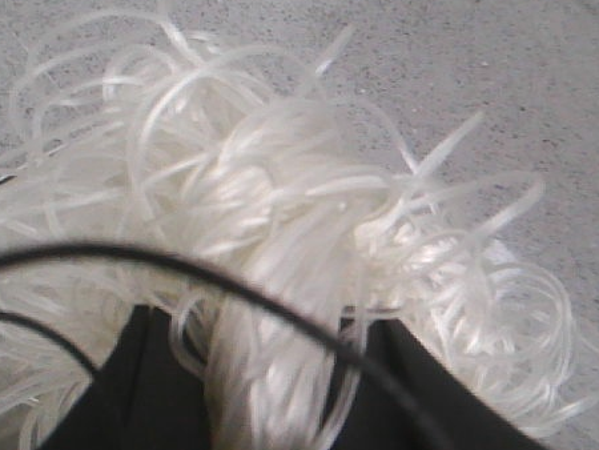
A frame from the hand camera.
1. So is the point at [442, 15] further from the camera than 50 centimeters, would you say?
no
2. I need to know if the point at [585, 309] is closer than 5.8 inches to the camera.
no
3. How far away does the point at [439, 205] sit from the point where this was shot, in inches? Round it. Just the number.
14
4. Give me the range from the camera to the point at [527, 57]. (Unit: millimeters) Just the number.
446
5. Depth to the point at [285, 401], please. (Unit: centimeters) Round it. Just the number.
9
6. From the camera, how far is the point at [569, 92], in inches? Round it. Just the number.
18
